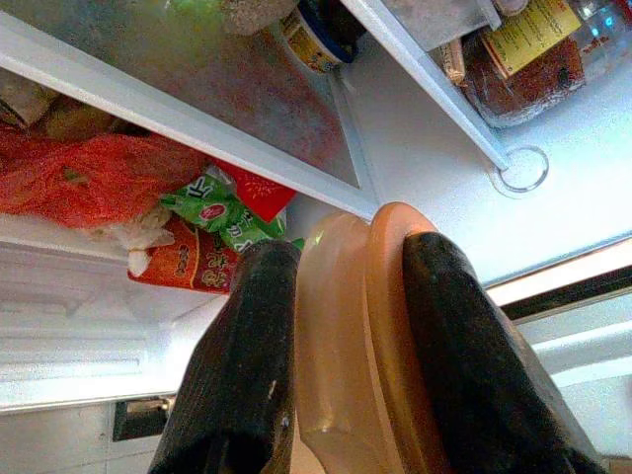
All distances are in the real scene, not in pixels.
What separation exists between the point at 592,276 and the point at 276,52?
0.412m

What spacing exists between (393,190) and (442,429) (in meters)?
0.442

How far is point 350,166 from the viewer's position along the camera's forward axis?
0.489 m

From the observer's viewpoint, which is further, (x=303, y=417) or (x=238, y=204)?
(x=238, y=204)

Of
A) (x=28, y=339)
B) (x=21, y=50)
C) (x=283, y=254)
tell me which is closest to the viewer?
(x=283, y=254)

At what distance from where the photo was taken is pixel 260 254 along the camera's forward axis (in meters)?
0.088

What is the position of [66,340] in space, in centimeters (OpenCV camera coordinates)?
(-38.8, 15.9, 60.4)

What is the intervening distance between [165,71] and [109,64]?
5.0cm

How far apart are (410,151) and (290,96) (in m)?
0.155

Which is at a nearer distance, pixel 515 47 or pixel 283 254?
pixel 283 254

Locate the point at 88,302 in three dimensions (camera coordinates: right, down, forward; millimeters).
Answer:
(-336, 97, 573)

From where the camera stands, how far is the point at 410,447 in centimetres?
6.0

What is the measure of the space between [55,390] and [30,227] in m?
0.325

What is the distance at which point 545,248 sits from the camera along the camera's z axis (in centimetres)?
38.6

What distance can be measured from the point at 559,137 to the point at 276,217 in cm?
31.3

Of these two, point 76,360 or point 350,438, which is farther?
point 76,360

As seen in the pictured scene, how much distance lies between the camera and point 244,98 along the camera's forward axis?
14.97 inches

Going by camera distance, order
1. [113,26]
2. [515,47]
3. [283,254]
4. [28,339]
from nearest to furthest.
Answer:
[283,254], [113,26], [515,47], [28,339]

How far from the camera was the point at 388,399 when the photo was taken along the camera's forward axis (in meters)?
0.064

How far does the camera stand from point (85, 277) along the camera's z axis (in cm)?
49.3

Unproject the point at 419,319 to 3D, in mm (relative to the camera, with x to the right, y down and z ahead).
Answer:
(18, 15, 71)

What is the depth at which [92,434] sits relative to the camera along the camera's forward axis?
660 mm

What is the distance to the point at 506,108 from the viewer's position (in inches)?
13.87
